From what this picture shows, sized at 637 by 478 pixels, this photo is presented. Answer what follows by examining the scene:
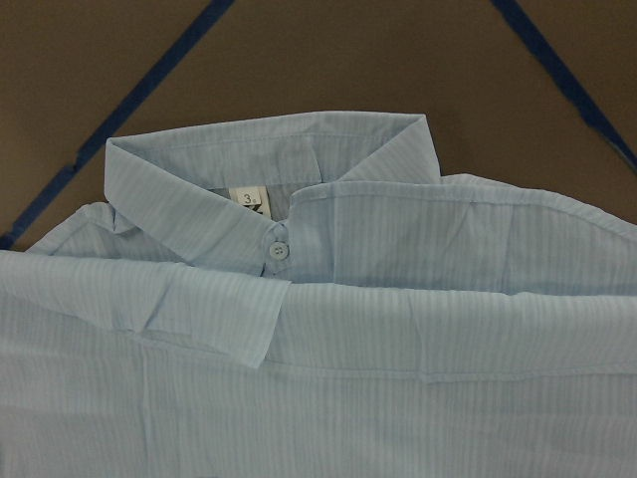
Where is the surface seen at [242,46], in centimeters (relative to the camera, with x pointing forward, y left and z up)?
(27.6, 4.6, 11.5)

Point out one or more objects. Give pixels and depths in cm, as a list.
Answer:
- small label (250,195): 28.2 cm

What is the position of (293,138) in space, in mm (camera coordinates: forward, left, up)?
(270, 15, 58)

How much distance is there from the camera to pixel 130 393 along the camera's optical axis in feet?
0.999

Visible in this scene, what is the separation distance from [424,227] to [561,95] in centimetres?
10.6

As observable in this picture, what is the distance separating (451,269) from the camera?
267 millimetres

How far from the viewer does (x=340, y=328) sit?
0.263m

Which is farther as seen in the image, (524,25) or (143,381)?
(143,381)

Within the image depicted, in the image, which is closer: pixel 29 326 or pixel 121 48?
pixel 121 48

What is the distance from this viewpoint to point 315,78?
0.274 m

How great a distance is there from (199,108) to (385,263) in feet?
0.492

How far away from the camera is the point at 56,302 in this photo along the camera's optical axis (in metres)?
0.306

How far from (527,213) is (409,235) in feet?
0.224

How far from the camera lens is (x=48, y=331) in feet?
1.036

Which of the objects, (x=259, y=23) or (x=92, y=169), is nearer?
(x=259, y=23)

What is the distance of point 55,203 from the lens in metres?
0.316

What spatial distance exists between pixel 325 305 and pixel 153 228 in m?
0.119

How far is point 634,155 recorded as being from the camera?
258mm
